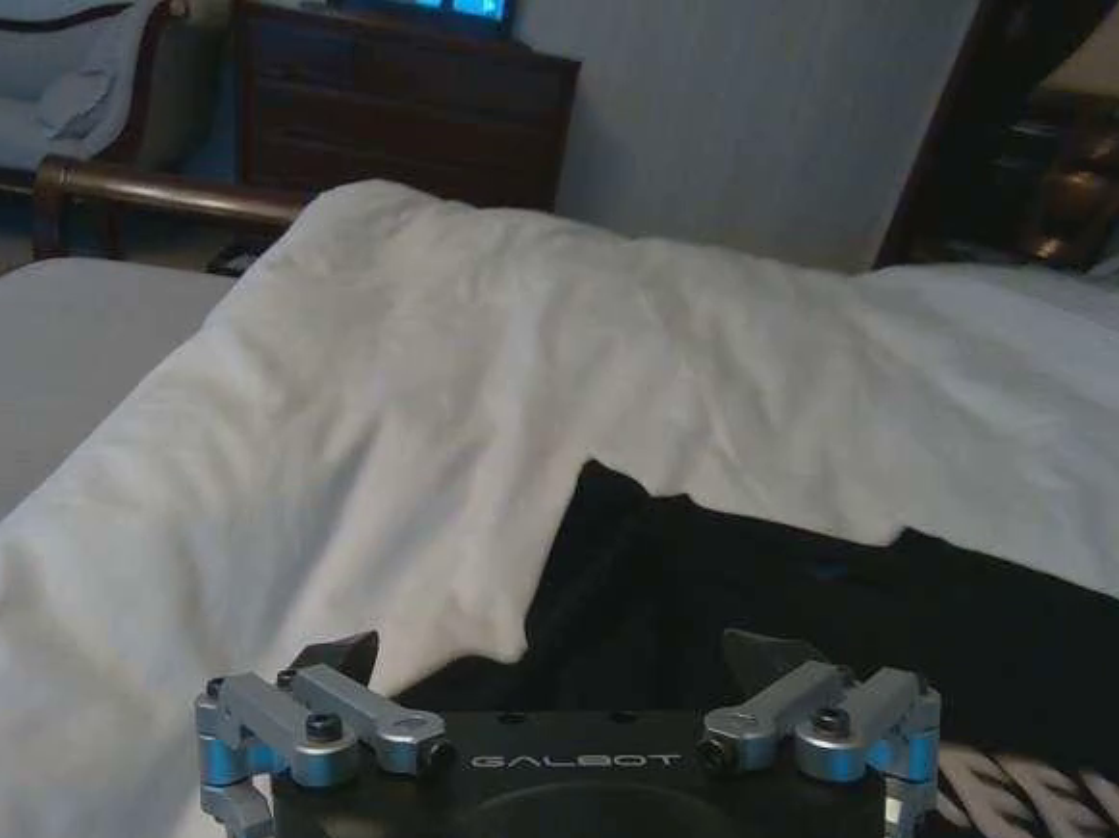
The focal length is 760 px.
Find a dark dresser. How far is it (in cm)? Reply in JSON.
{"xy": [351, 97], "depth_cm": 260.0}
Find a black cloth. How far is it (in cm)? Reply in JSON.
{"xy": [648, 576], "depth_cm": 42.7}
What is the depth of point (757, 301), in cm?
110.3
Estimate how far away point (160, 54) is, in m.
2.33
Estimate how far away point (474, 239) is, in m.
1.14
